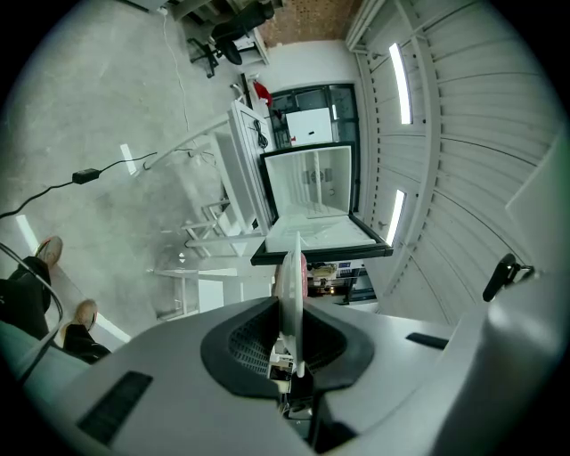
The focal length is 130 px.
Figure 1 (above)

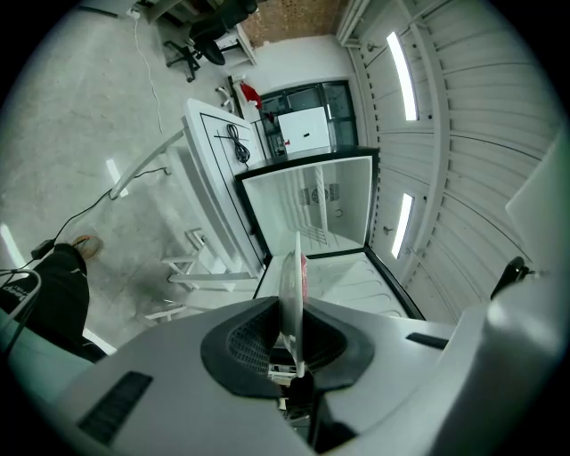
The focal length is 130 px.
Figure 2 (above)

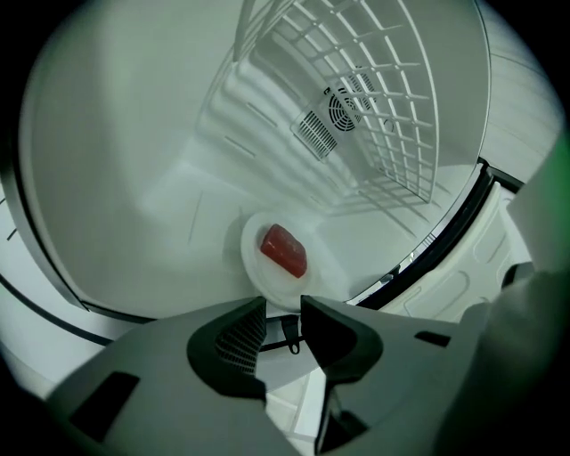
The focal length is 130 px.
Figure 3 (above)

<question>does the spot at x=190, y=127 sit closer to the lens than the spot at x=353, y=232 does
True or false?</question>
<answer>True.</answer>
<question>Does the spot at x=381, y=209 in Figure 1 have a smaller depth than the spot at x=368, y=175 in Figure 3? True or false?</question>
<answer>False.</answer>
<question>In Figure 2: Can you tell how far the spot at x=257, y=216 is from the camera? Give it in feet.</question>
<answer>1.6</answer>
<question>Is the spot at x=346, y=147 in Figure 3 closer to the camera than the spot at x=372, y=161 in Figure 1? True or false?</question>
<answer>True.</answer>
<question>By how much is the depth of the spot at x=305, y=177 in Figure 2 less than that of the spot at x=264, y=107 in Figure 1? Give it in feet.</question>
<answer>6.0</answer>
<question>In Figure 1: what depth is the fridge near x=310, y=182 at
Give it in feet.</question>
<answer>2.8</answer>
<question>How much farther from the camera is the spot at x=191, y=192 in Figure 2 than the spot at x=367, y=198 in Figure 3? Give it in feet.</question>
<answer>0.7</answer>
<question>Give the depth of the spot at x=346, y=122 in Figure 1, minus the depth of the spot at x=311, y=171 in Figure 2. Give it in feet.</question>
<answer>7.0</answer>
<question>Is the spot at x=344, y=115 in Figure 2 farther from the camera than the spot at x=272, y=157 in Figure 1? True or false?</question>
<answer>True.</answer>
